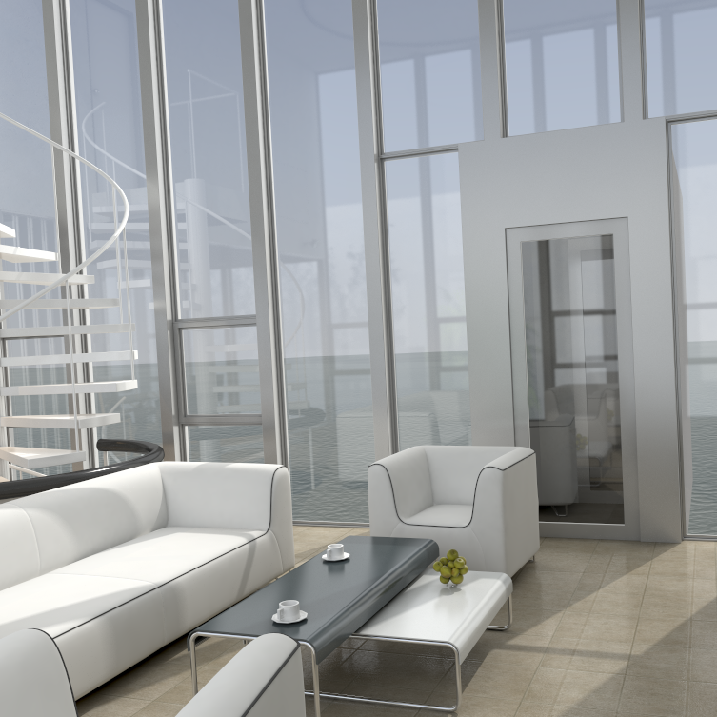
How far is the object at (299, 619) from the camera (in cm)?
315.1
